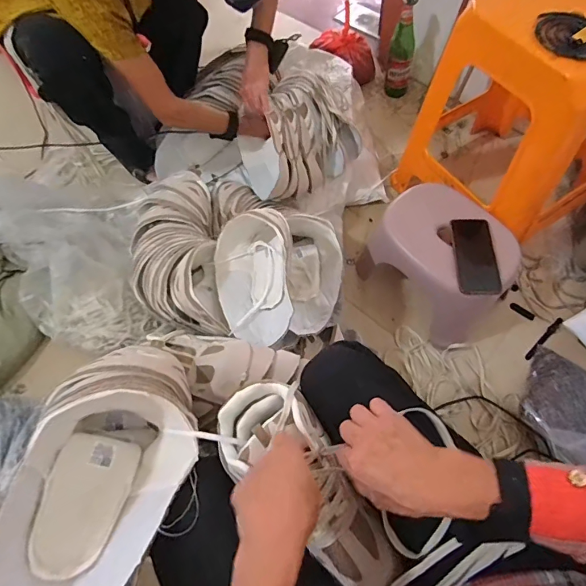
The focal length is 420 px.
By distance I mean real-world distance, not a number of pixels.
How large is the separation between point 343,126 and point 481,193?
16.13 inches

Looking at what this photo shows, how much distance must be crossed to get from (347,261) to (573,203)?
1.765ft

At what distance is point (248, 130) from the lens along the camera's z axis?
3.356 ft

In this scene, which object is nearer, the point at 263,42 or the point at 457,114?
the point at 263,42

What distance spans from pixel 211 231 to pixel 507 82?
0.64 meters

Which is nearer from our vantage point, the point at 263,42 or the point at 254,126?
the point at 263,42

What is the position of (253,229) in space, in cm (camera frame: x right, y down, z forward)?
(-7.1, -12.3, 79.4)

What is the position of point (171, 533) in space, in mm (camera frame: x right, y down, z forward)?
(-119, 240, 453)

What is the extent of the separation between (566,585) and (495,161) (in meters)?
1.03

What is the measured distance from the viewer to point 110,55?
0.78m

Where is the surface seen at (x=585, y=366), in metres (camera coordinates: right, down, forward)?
(0.660, 0.165, 0.901)

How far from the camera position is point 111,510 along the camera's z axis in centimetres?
49.5

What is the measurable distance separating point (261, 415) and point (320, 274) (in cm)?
35.3

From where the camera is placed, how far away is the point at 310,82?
975 millimetres

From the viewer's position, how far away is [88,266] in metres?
0.95

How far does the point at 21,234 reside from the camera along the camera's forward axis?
0.96m

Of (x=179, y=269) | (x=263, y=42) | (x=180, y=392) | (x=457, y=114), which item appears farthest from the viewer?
(x=457, y=114)

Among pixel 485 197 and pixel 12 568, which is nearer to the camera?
pixel 12 568

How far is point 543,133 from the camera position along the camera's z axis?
2.194 ft

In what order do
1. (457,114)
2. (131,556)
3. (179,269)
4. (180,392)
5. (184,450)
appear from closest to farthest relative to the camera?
(131,556), (184,450), (180,392), (179,269), (457,114)

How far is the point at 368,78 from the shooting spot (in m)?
1.27

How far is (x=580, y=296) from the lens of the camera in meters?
0.95

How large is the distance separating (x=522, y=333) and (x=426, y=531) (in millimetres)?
626
